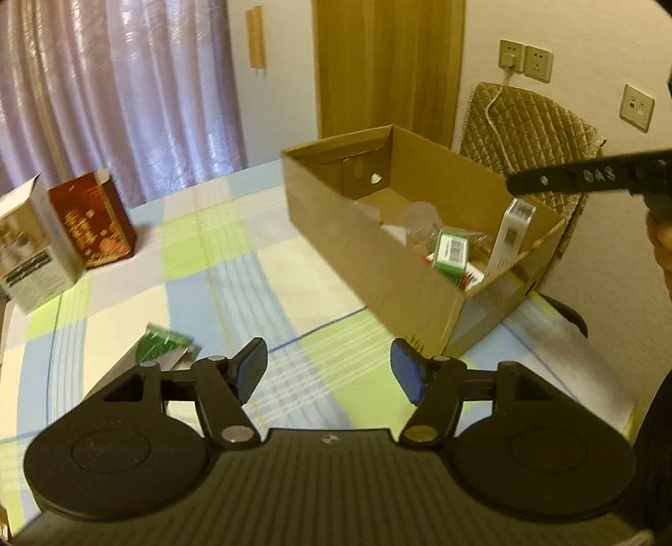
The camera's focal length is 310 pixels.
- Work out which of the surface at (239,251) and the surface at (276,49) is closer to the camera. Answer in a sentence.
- Between the surface at (239,251) and the surface at (276,49), the one closer to the camera is the surface at (239,251).
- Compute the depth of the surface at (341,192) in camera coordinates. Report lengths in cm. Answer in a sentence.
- From the lens, the surface at (341,192) is about 52.3 cm away.
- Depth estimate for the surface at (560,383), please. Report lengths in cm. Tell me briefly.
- The surface at (560,383) sits 27.3 cm from the camera.
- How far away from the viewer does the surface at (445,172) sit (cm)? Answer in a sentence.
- Looking through the camera, the surface at (445,172) is about 43.8 cm away.
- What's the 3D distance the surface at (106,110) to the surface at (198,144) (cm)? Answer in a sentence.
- The surface at (106,110) and the surface at (198,144) sit about 49.3 cm from each other.
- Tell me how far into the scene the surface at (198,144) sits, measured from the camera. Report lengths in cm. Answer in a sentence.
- The distance from the camera to the surface at (198,144) is 131.8 cm.
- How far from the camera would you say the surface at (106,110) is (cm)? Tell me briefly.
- The scene depth at the surface at (106,110) is 97.6 cm.
